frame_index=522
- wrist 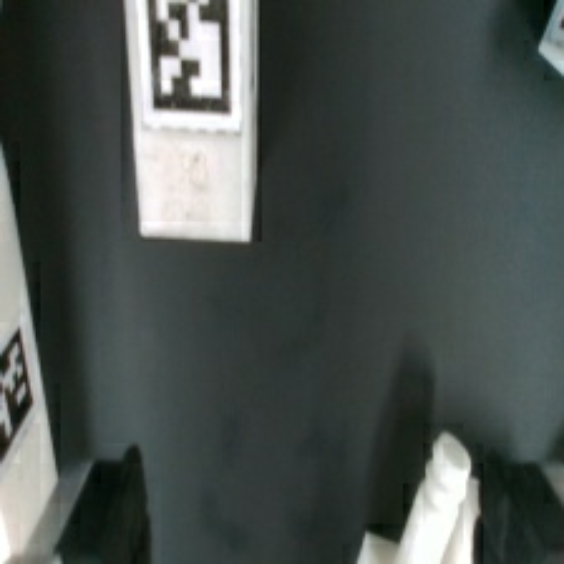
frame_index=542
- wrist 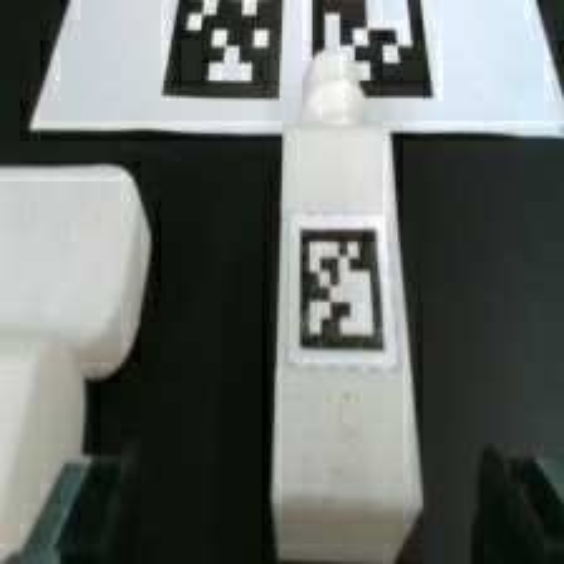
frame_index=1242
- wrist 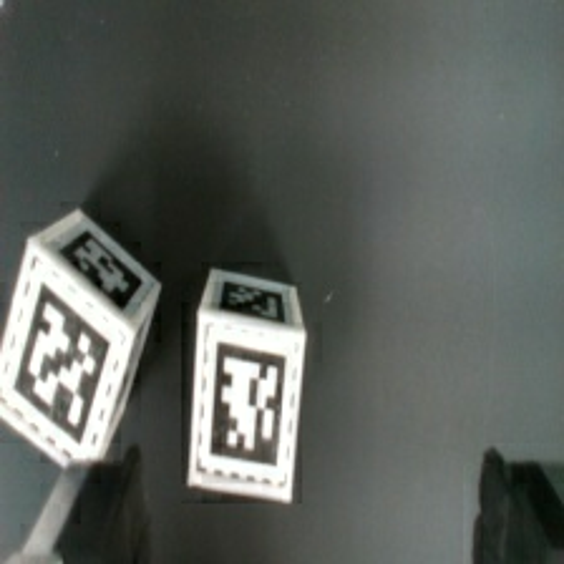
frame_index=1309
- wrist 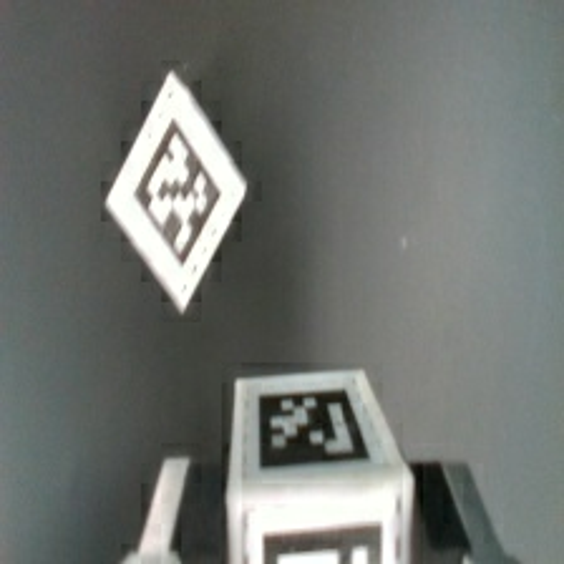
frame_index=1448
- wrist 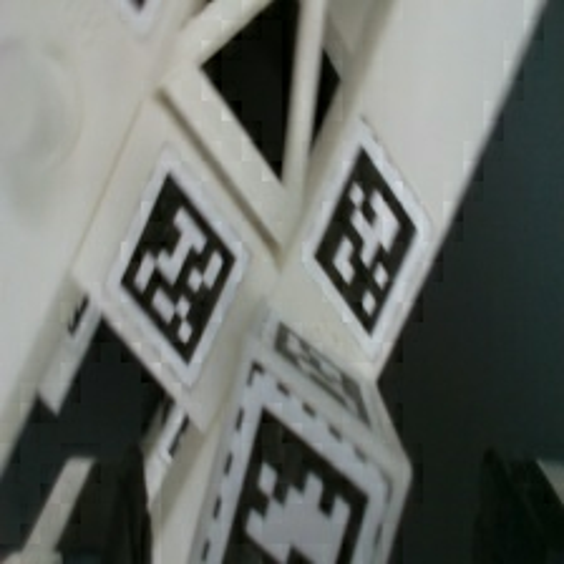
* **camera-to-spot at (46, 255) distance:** 9.5 centimetres
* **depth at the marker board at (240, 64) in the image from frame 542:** 16.7 centimetres
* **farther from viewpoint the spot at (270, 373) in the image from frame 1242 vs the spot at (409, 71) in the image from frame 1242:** the spot at (409, 71) in the image from frame 1242
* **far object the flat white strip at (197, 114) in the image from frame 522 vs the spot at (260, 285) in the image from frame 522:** the spot at (260, 285) in the image from frame 522
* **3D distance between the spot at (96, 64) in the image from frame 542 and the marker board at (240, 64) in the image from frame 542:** 6.1 centimetres
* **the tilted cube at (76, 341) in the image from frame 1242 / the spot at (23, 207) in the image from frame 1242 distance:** 4.4 centimetres
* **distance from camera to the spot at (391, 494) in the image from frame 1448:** 7.0 centimetres
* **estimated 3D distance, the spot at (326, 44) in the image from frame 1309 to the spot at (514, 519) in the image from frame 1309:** 15.5 centimetres
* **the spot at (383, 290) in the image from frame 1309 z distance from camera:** 17.5 centimetres
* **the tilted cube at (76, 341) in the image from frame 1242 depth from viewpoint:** 11.2 centimetres
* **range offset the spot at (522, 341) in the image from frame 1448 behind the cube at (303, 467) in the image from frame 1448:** 15.2 centimetres
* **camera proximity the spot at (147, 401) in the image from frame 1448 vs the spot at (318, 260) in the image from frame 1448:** the spot at (318, 260) in the image from frame 1448
